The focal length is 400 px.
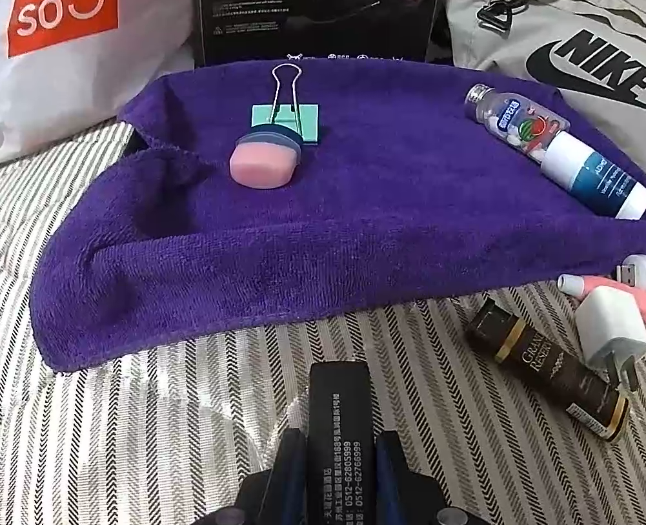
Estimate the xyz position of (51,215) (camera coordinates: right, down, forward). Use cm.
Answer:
(-16.9, -3.8, 20.6)

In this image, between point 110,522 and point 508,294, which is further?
point 508,294

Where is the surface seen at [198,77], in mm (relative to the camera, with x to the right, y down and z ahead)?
(-92, -142, 264)

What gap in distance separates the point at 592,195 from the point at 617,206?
18mm

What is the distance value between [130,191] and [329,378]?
0.112 m

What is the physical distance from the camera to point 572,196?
0.227m

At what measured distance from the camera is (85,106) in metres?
0.256

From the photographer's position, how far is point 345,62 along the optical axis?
28.1 centimetres

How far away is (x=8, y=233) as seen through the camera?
0.653 feet

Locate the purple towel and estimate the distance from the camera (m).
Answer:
(346,230), 0.135 m

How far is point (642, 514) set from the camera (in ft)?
0.300

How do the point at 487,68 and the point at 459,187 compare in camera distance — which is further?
the point at 487,68

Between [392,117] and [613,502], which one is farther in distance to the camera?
[392,117]

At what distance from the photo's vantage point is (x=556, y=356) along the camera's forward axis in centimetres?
13.3

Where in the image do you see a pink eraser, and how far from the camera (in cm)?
(262, 155), 19.8 cm

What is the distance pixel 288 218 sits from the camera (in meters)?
0.188

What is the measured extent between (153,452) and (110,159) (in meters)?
0.216

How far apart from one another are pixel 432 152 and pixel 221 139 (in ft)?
0.440

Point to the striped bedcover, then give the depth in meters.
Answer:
(119,475), 0.106 meters

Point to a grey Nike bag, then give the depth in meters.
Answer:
[622,61], 0.245 meters

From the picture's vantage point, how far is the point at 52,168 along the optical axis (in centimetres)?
24.7

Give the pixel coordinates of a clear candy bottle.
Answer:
(512, 120)

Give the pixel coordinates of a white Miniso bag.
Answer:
(47, 22)
